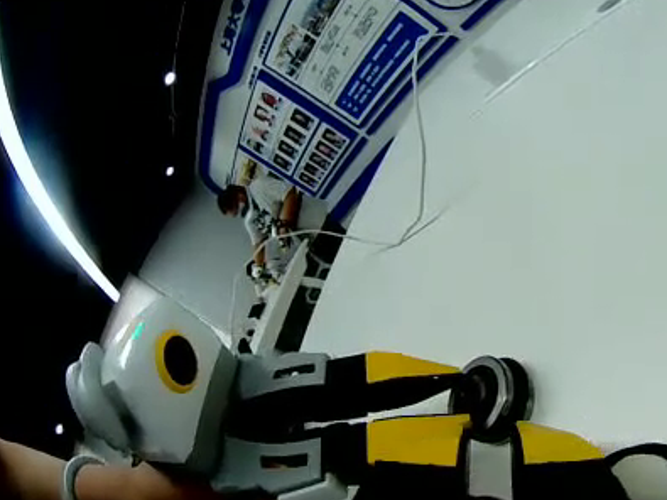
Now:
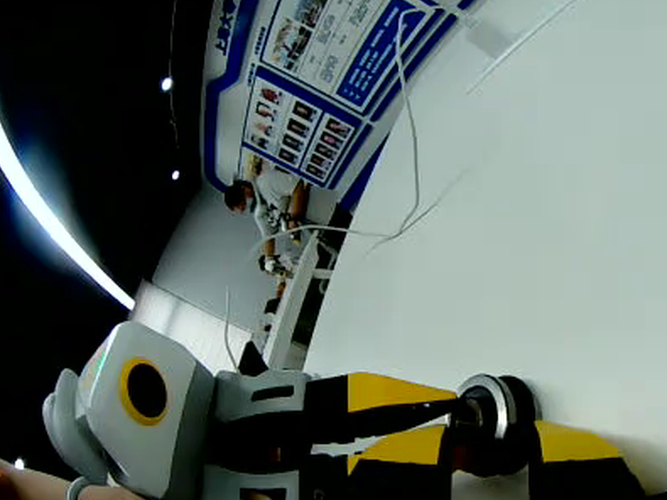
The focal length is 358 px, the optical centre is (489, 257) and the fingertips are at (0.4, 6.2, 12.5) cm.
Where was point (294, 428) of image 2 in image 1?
[315, 401]
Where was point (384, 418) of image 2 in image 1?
[399, 388]
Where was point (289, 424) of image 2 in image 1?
[310, 398]
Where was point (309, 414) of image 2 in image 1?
[330, 387]
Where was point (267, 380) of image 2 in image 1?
[288, 360]
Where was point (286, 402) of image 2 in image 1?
[308, 378]
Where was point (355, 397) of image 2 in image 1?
[373, 372]
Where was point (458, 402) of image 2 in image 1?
[464, 377]
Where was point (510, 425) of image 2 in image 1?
[508, 400]
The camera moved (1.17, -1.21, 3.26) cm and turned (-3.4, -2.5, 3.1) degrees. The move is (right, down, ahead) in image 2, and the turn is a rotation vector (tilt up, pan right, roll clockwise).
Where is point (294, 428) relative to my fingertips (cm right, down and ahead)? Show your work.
In image 1: (315, 401)
Lens distortion: too large to triangulate
Estimated depth ≈ 13.3 cm
Right of the camera ≈ -8.9 cm
Down from the camera ≈ 7.8 cm
Offset = (right, down, depth) - fingertips = (-8.9, 7.8, 13.3) - (0.4, 6.2, 12.5) = (-9.3, 1.6, 0.8) cm
Between the fingers? no
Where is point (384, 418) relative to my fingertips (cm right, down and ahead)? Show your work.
In image 1: (399, 388)
Lens distortion: too large to triangulate
Estimated depth ≈ 13.3 cm
Right of the camera ≈ -4.4 cm
Down from the camera ≈ 6.6 cm
Offset = (right, down, depth) - fingertips = (-4.4, 6.6, 13.3) - (0.4, 6.2, 12.5) = (-4.8, 0.4, 0.8) cm
Between the fingers? maybe
